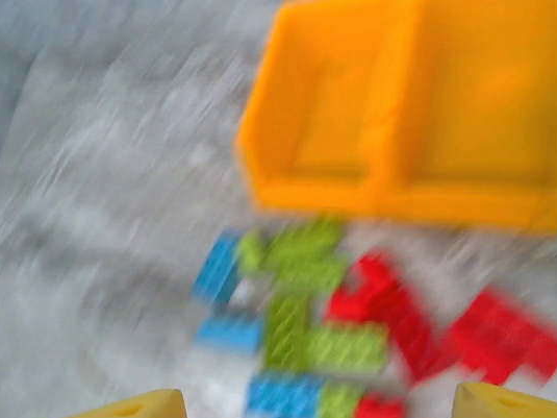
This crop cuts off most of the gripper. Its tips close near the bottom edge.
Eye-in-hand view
Question: What is the distance between the camera and the blue brick at pixel [214, 286] in inches? Reply in plain English.
Answer: Estimated at 14.6 in.

Question: Give the horizontal offset in the image from the fingertips to the blue brick at pixel [214, 286]. Measure in inches. Reply in plain English.
Answer: Estimate: 3.6 in left.

